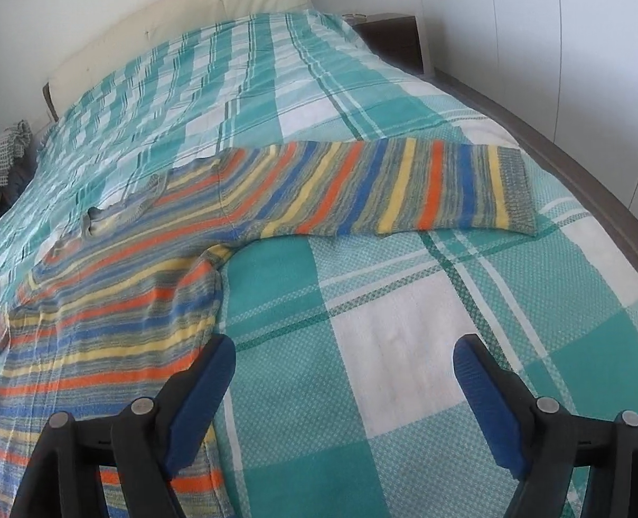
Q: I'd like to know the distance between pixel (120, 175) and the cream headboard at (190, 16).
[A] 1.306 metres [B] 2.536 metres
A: [A]
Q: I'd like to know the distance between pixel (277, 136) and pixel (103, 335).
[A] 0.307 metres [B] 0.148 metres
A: [A]
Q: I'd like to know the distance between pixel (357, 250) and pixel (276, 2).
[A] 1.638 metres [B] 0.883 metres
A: [A]
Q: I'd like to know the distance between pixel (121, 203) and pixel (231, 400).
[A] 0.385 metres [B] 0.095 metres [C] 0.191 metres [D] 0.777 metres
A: [A]
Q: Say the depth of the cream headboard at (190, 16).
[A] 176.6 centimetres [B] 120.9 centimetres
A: [B]
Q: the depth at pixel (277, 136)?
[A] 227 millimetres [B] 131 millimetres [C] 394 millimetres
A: [C]
